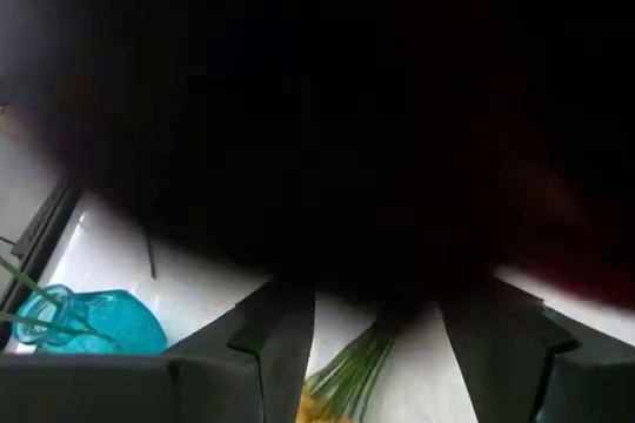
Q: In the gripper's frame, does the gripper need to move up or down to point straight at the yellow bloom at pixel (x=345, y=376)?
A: down
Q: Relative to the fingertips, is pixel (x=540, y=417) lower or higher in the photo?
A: lower
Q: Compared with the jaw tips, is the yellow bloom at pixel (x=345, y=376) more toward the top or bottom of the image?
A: bottom
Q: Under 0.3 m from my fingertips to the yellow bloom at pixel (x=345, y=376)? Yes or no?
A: yes
